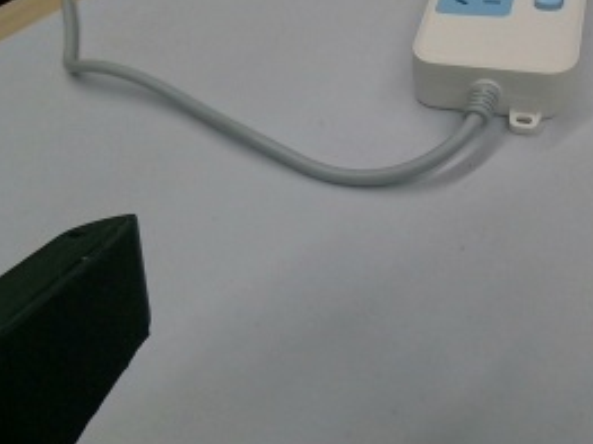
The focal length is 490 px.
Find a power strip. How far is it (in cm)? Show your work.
Location: (501, 28)
Endpoints: (420, 26), (578, 47)
Apparent span = √((578 − 420)² + (47 − 26)²) = 159 px
Real span ≈ 7.0 cm
Distance = focal length × real span ÷ apparent span = 490 × 7.0 ÷ 159 = 21.6 cm
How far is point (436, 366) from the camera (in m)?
0.174
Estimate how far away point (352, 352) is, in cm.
18.2
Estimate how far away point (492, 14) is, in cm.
22.4
